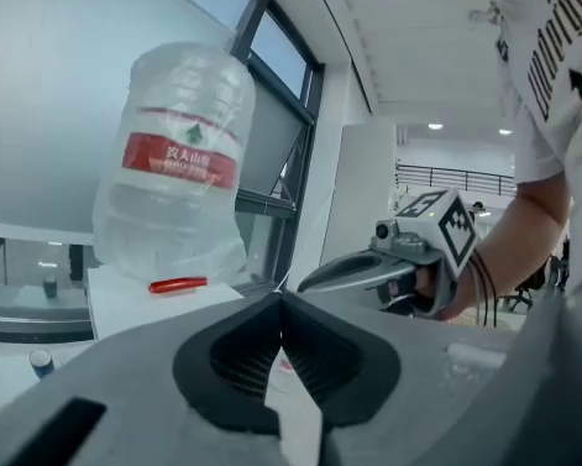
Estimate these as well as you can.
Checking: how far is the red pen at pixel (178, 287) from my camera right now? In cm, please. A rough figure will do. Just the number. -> 29
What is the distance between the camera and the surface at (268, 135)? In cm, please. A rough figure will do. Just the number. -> 123
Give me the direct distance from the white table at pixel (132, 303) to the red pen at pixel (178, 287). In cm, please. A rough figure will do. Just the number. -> 9
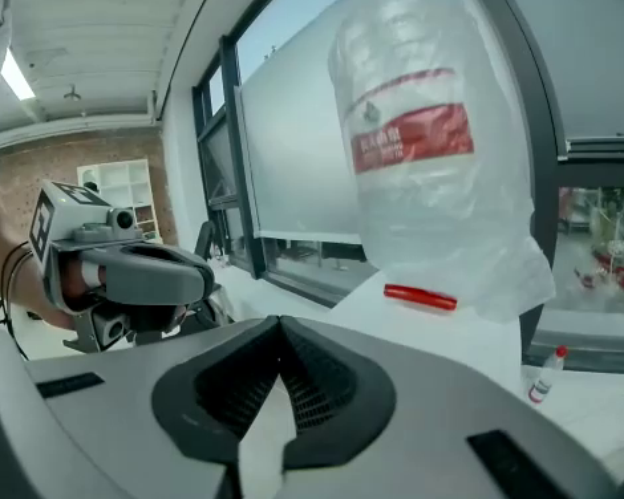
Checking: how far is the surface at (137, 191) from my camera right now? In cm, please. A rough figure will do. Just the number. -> 211
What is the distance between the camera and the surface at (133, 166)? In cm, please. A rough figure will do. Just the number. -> 201
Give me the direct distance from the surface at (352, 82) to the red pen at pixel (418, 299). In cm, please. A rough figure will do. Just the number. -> 32
